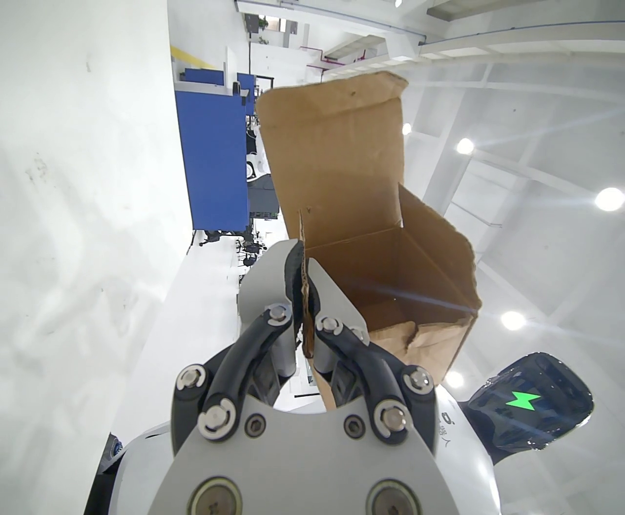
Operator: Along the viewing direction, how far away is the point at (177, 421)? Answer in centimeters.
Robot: Approximately 6.2 cm.
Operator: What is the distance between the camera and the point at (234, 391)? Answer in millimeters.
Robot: Approximately 65 mm.
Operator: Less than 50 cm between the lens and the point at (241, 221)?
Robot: No.
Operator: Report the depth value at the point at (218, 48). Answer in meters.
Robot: Approximately 3.594 m.
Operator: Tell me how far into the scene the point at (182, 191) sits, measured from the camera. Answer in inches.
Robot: Approximately 20.9 in.
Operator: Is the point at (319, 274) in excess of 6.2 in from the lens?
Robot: No.
